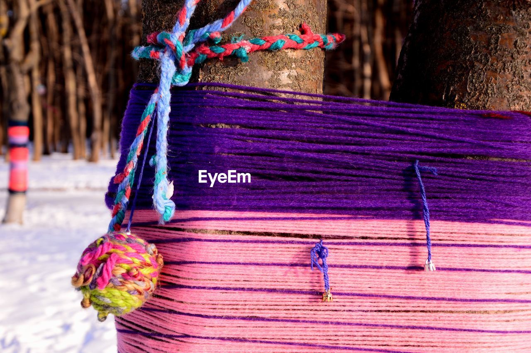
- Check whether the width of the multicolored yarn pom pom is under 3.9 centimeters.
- no
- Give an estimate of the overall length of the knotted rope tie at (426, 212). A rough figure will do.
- about 11 centimeters
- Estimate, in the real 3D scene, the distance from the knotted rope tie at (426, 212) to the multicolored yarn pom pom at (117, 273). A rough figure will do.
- about 30 centimeters
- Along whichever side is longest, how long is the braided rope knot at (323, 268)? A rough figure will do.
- about 6 centimeters
